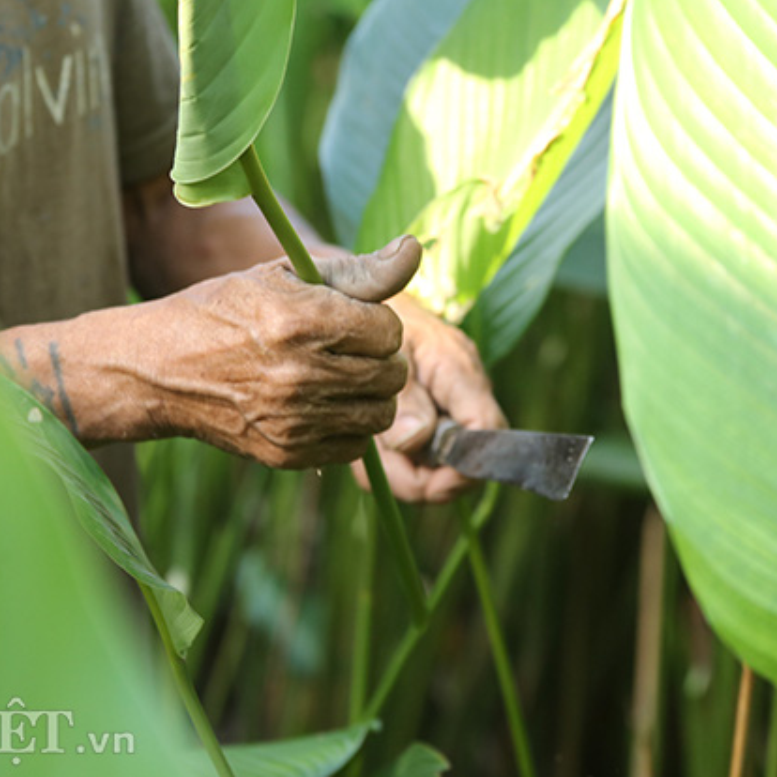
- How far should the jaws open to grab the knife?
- 26 mm
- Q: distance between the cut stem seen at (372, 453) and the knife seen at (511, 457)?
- 97 mm
